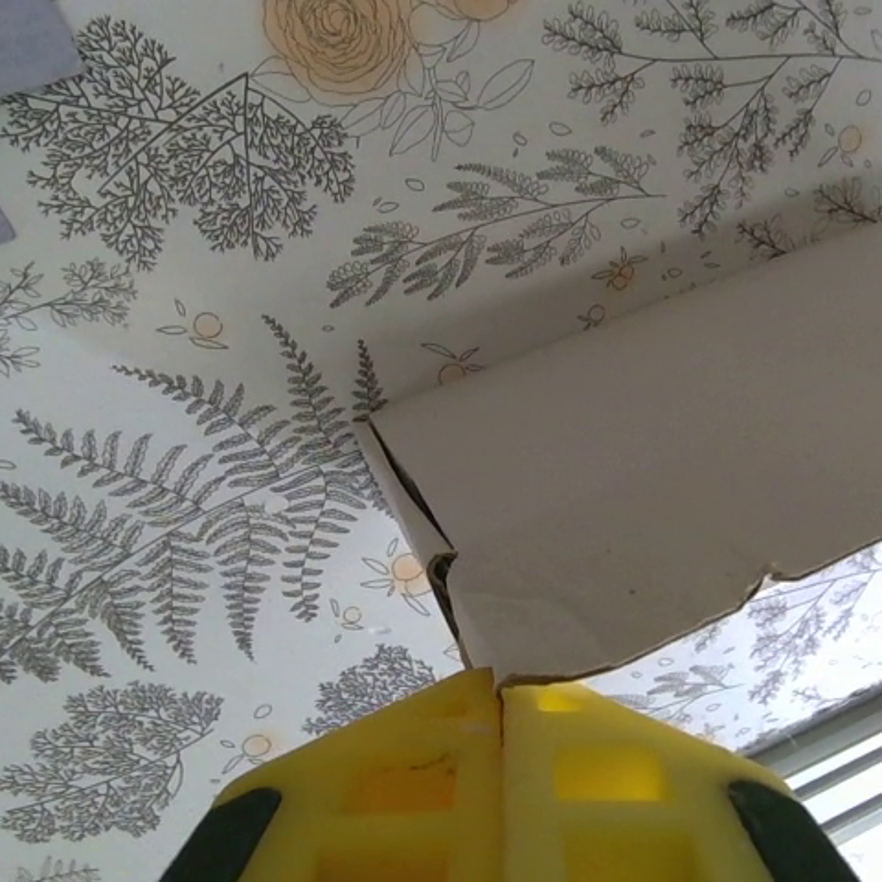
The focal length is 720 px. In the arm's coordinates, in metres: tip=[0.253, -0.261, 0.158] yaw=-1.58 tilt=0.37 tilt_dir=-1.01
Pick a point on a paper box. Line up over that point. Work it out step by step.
Paper box: at (772, 405)
Going straight down, the gripper lands at: (476, 652)
Offset right in the picture ~ 0.069 m
Offset up in the picture ~ 0.028 m
Picture right, in the arm's axes = (cos(yaw), sin(yaw)) = (cos(-1.58), sin(-1.58)) = (-0.009, -1.000)
Picture up, in the arm's axes = (-sin(yaw), cos(yaw)) = (1.000, -0.009)
Move = offset right * picture right + offset up * picture up = 0.069 * (-0.009, -1.000) + 0.028 * (1.000, -0.009) = (0.027, -0.069) m
Goal = tip + move = (0.253, -0.261) + (0.027, -0.069) = (0.280, -0.330) m
Distance to move = sqrt(0.027**2 + (-0.069)**2) = 0.074 m
Already lined up (within 0.02 m)? 0.074 >= 0.02, so no
